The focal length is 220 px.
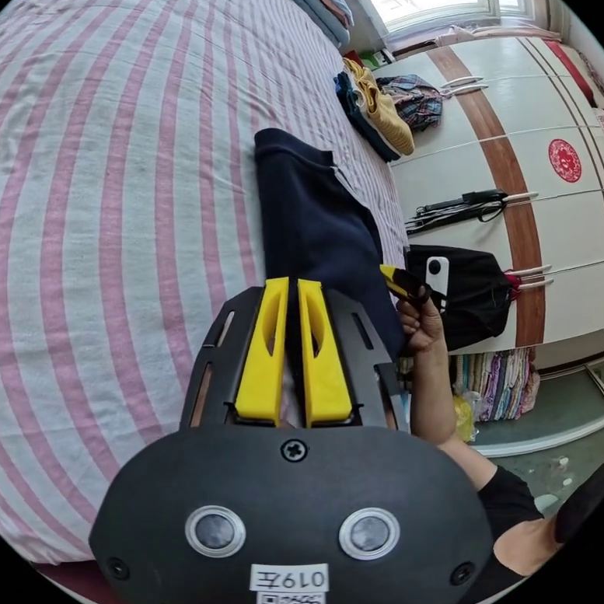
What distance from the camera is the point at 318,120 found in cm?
36.8

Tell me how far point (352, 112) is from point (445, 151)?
1257 millimetres

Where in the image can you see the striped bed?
[89,159]

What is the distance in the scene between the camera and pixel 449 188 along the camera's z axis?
50.23 inches

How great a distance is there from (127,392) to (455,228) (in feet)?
6.030

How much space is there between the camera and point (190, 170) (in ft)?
0.483

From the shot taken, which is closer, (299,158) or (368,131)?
(299,158)

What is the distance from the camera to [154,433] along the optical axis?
4.41 inches

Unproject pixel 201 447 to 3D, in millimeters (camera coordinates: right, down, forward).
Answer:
(-26, 40, 48)

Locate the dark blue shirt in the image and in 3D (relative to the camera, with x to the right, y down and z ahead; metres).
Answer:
(315, 221), at (0.016, -0.092, 0.242)

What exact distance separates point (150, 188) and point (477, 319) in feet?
5.610

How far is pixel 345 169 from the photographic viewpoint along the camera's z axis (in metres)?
0.443

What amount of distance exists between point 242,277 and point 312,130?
1.156ft

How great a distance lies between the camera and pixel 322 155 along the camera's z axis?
250 mm

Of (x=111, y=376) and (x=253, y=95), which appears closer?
(x=111, y=376)

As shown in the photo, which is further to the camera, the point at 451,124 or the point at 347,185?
the point at 451,124

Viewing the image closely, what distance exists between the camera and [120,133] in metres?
0.095

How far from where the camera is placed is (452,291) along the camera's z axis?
1303mm

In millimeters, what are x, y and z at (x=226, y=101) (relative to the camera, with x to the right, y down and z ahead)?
(-84, -230, 174)
